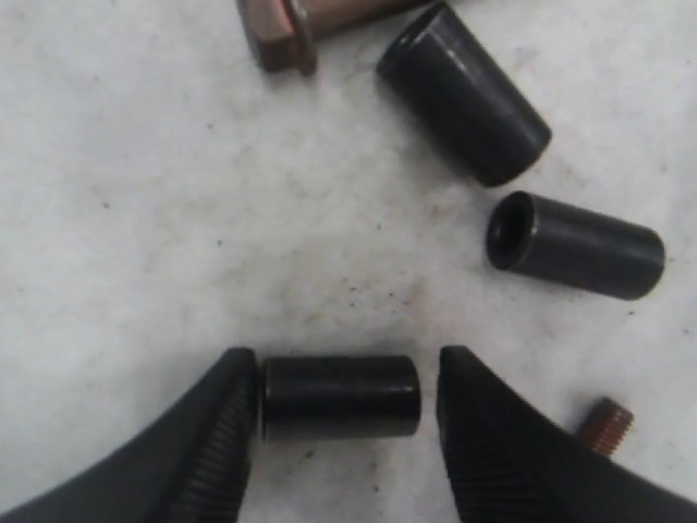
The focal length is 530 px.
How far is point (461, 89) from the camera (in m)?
0.100
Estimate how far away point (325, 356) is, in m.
0.119
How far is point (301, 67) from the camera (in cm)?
9.9
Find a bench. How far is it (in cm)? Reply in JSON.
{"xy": [132, 163], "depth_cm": 10.8}
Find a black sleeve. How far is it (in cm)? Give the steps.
Position in the image: (340, 398)
Opposite edges: (259, 398), (420, 396)
Apparent span = √((420 - 259)² + (398 - 396)²) = 161 px
Real span ≈ 3.5 cm
Depth = focal length × real span / apparent span = 530 × 3.5 / 161 = 11.5 cm
